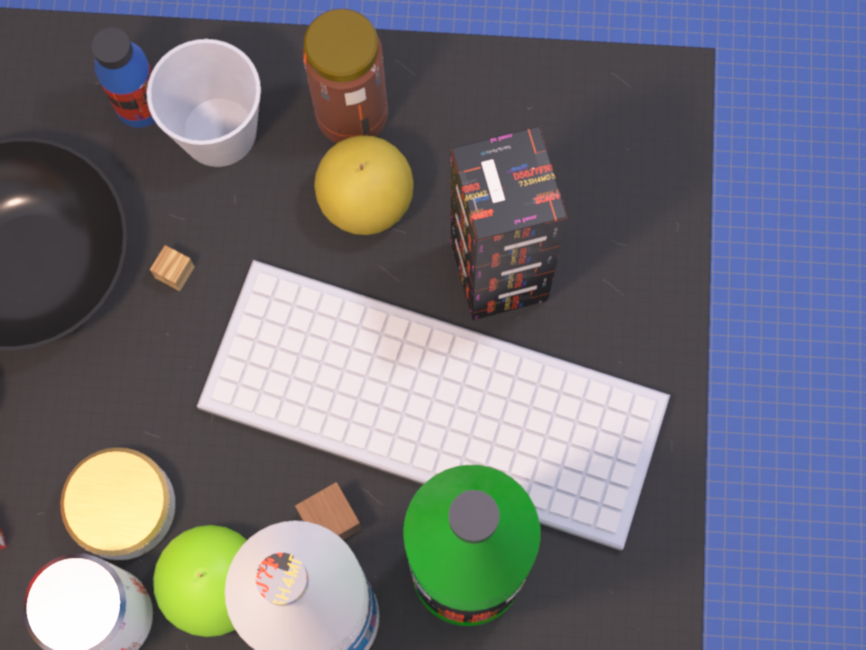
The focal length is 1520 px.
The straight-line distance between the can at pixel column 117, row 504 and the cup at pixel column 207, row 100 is 0.36m.
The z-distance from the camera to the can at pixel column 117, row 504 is 1.18m.
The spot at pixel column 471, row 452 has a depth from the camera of 1.21m.
